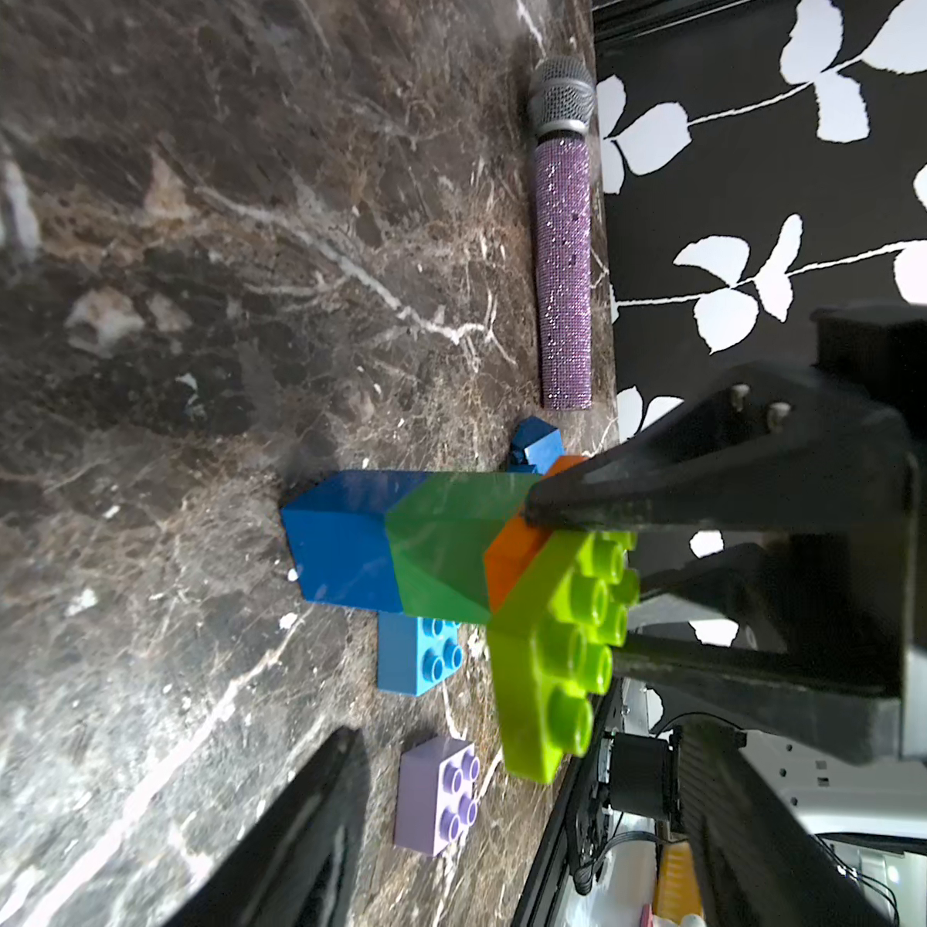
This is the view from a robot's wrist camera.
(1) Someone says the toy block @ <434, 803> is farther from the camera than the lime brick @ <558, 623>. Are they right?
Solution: yes
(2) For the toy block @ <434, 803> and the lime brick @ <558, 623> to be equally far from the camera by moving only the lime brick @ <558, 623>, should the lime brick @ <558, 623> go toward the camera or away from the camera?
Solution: away from the camera
